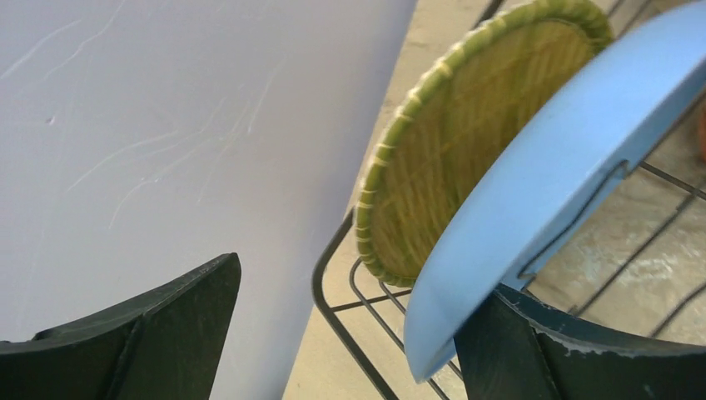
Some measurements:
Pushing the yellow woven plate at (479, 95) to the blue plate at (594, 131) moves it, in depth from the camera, closer
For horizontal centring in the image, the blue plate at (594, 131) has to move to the left.
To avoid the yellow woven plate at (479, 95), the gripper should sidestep left.
